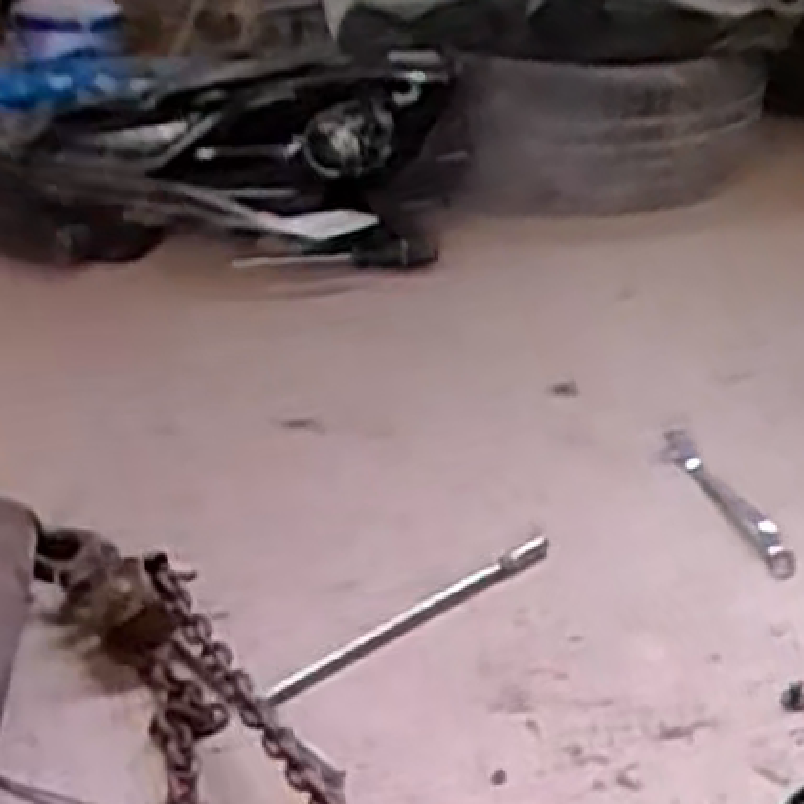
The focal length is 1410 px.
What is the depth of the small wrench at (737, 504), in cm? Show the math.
Edges: (666, 430), (795, 572)
Real span across the line of sight ≈ 16.6 cm
Span in pixels = √((795 - 666)² + (572 - 430)²) = 192 px
Distance from the camera = focal length × real span / span in pixels = 1410 × 16.6 / 192 = 121.9 cm
